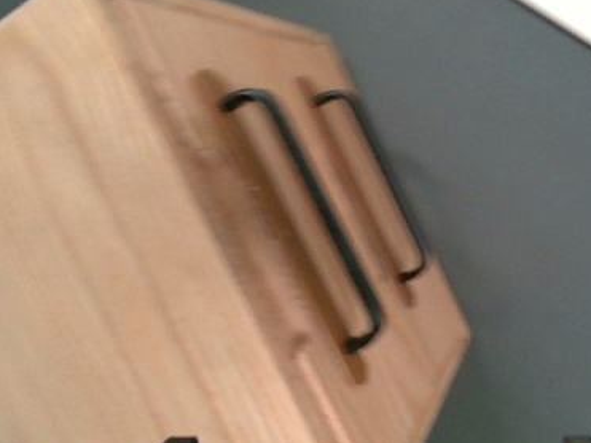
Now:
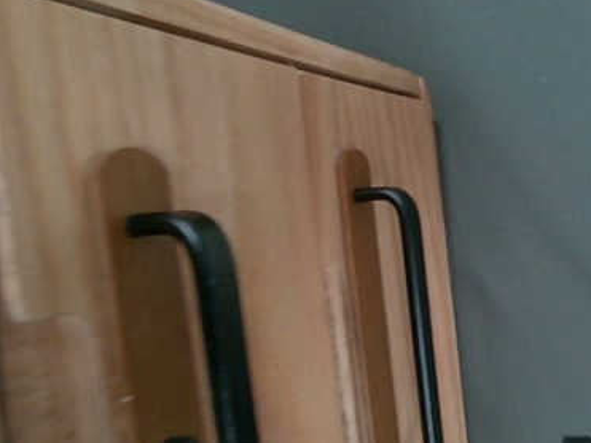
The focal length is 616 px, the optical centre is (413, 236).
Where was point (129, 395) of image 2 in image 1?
[256, 187]
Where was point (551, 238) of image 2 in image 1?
[448, 108]
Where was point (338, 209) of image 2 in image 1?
[308, 111]
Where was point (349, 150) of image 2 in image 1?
[301, 76]
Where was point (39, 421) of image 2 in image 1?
[223, 194]
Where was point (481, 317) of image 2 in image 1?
[421, 182]
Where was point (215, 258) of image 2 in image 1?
[275, 103]
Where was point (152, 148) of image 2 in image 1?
[214, 69]
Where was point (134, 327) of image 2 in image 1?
[242, 157]
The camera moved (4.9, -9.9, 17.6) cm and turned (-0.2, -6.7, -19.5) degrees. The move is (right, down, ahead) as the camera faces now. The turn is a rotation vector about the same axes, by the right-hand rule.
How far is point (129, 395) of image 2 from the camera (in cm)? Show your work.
Match in image 1: (256, 187)
Lens distortion: small
Corrected for the turn = (256, 187) rotated by (0.2, 6.7, 19.5) degrees = (354, 149)
Disparity in y = 149 - 395 = -246 px
Pixels from centre = 149 - 236 = -87 px
Depth = (focal length * move down - pixels from centre * move ahead) / disparity = (616 * (-9.9) - (-87) * 17.6) / (-246) = (-6098.4 - (-1531.2)) / (-246) = -4567.2 / (-246) = 18.6 cm
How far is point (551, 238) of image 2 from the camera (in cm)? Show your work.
Match in image 1: (448, 108)
Lens distortion: small
Corrected for the turn = (448, 108) rotated by (0.2, 6.7, 19.5) degrees = (562, 135)
Disparity in y = 135 - 238 = -103 px
Pixels from centre = 135 - 236 = -101 px
Depth = (focal length * move down - pixels from centre * move ahead) / disparity = (616 * (-9.9) - (-101) * 17.6) / (-103) = (-6098.4 - (-1777.6)) / (-103) = -4320.8 / (-103) = 41.9 cm
